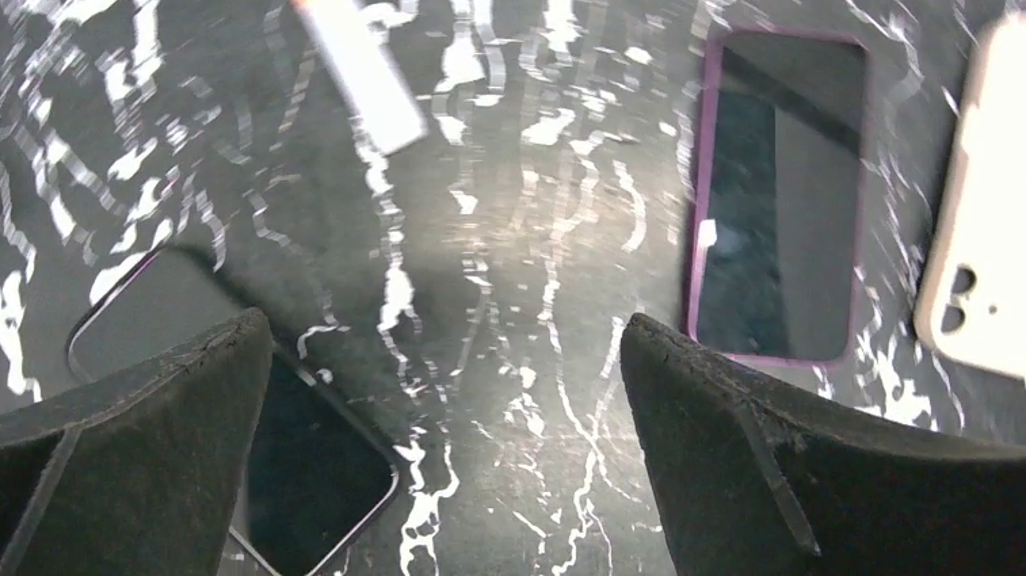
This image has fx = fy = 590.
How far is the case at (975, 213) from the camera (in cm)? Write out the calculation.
Physical size ≈ 14.2 cm
Opposite edges: (975, 48), (975, 366)
Size in pixels = 366 − 48 = 318 px
Distance from the camera = focal length × physical size ÷ size in pixels = 590 × 14.2 ÷ 318 = 26.3 cm
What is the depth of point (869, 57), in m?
0.262
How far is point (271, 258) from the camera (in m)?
0.263
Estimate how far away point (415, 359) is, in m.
0.262
